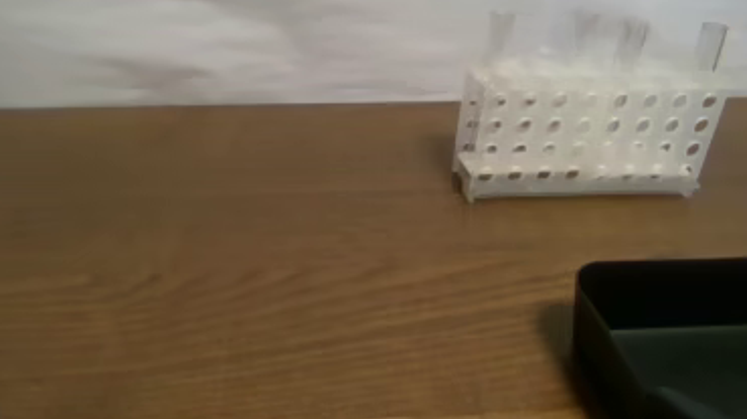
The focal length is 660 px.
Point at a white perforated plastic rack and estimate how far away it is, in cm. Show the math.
Location: (590, 122)
Endpoints: (463, 108), (724, 103)
Span in pixels = √((724 - 463)² + (108 - 103)²) = 261 px
True span ≈ 18.5 cm
Distance from the camera = focal length × true span / span in pixels = 660 × 18.5 / 261 = 46.8 cm
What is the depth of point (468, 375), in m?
0.337
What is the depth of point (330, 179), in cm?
51.1
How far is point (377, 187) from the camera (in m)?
0.503
